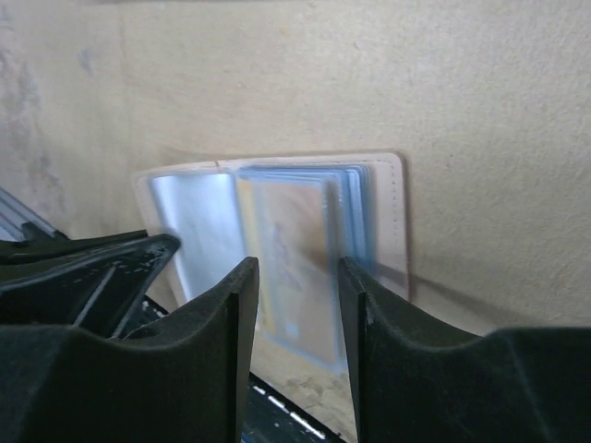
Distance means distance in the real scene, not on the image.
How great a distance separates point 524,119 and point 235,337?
10.6cm

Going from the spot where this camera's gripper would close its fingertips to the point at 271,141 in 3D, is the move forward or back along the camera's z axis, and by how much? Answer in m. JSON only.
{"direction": "forward", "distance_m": 0.022}

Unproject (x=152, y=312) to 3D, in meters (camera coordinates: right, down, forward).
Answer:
(-0.126, 0.073, 0.307)

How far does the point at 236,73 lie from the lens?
17.1 cm

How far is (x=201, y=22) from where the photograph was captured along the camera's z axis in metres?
0.174

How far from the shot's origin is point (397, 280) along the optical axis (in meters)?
0.155

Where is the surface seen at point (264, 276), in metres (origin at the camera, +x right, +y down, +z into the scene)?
(-0.020, 0.027, 0.194)

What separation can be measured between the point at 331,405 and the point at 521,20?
0.654ft

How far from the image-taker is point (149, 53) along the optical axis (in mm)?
204

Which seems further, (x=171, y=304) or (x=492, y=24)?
(x=171, y=304)

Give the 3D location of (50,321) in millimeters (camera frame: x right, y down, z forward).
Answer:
(-136, 51, 193)

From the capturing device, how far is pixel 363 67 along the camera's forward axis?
0.134m

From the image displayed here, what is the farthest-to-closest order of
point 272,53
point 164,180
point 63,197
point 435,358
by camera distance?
point 63,197
point 164,180
point 272,53
point 435,358

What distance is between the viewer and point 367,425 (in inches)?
3.49

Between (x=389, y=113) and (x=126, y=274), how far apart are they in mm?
168

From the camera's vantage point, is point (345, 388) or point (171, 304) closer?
point (345, 388)

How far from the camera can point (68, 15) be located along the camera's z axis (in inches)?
9.48

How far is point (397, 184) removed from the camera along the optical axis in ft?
0.463

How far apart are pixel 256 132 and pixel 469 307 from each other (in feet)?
0.399

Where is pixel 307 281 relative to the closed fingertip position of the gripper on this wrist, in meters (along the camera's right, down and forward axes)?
(0.004, 0.011, 0.028)

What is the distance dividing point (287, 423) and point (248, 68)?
21.4cm

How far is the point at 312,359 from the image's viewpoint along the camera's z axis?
0.204m

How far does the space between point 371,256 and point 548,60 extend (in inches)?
3.59

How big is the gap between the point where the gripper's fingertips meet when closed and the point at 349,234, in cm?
2.6

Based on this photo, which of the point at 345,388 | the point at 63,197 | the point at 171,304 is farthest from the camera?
the point at 63,197

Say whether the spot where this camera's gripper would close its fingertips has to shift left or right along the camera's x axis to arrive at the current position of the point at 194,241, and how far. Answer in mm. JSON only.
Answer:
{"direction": "left", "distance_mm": 65}
